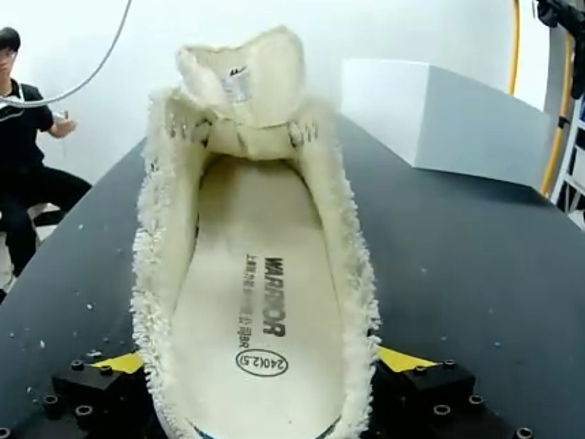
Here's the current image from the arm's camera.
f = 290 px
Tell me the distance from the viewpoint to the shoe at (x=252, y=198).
I'd estimate 17 cm.
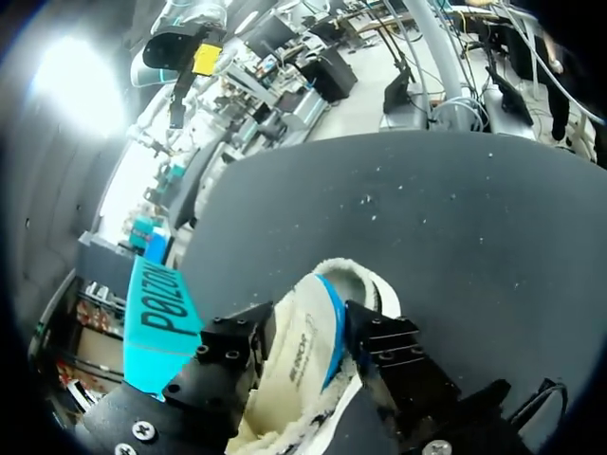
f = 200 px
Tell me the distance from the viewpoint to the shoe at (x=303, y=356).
I'd estimate 11 cm.
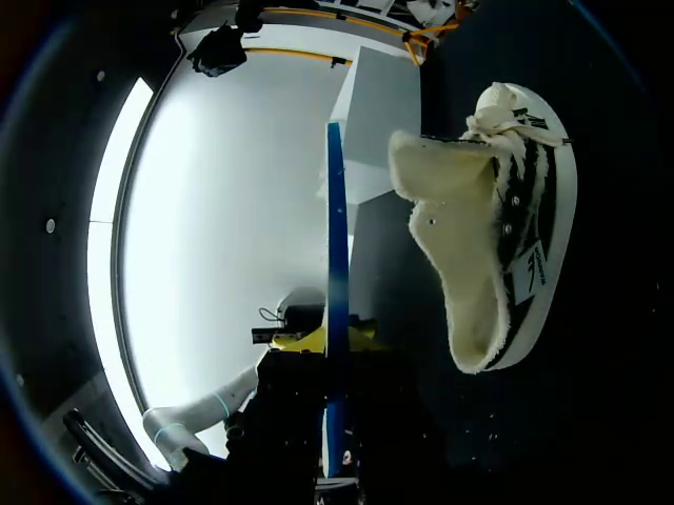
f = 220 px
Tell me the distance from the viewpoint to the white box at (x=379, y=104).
I'd estimate 33 cm.
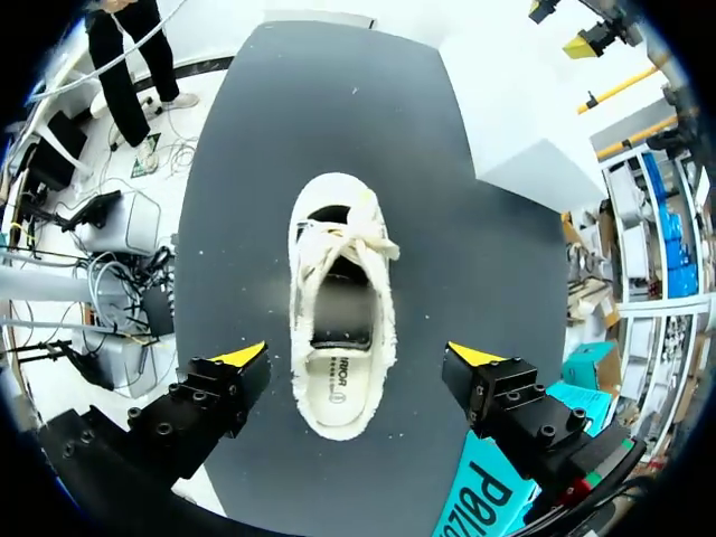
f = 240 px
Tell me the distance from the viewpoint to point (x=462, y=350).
I'd estimate 9 cm.
